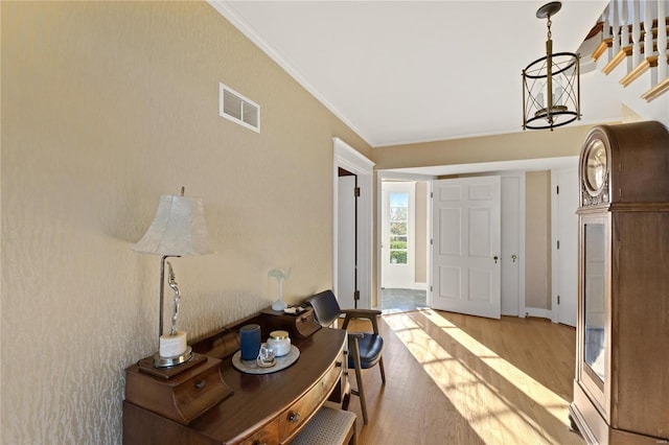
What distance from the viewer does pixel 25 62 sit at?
0.86m

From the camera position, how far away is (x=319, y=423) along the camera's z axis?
1415 millimetres

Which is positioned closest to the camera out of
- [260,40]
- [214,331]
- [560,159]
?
[214,331]

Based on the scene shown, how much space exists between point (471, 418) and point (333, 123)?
2672mm

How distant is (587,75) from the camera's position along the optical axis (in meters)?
2.31

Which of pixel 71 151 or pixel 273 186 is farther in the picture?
pixel 273 186

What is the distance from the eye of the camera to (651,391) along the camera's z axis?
1.48m

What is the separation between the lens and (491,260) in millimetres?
4199

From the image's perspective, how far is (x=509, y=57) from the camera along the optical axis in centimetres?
204

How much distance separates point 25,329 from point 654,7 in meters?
3.25

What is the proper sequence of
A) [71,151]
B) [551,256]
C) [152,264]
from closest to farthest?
[71,151], [152,264], [551,256]

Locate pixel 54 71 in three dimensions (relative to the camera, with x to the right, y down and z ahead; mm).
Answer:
(-869, -470, 922)

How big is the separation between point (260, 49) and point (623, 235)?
229 centimetres

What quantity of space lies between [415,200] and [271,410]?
5214 millimetres

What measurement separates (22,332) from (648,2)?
3.22 metres

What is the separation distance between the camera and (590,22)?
5.58ft

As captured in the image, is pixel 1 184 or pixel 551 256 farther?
pixel 551 256

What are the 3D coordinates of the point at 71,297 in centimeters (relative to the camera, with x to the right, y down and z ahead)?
(-86, 24, 97)

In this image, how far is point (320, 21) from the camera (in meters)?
1.67

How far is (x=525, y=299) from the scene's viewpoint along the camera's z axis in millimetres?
4242

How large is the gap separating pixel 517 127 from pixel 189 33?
3.48m

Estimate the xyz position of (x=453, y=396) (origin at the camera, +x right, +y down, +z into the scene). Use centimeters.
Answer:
(92, 135, 230)

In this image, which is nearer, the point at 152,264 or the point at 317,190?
the point at 152,264
